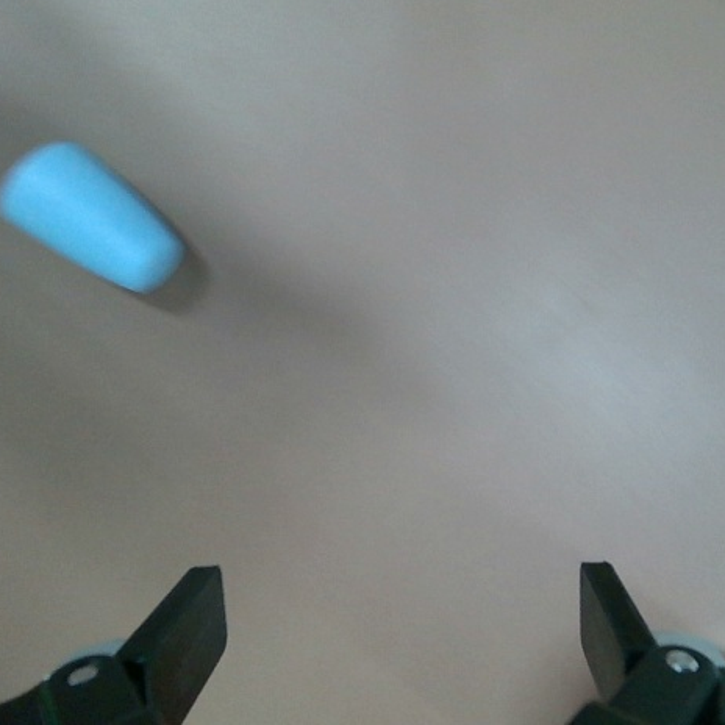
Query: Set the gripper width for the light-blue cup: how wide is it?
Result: 70 mm.
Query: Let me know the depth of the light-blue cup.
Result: 427 mm.
